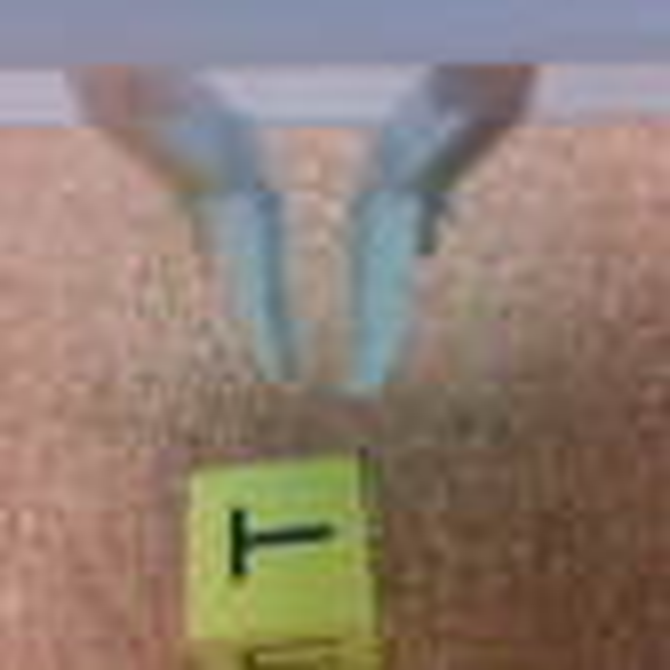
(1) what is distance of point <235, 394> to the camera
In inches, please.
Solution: Roughly 8.8 in from the viewpoint.
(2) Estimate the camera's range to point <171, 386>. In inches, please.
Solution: Depth: 8.9 in.
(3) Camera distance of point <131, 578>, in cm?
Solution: The camera is 19.6 cm from point <131, 578>.
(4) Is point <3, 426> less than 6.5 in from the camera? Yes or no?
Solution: no
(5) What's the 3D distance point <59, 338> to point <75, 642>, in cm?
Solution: They're about 8.7 cm apart.
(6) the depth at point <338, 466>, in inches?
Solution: I'd estimate 6.7 in.
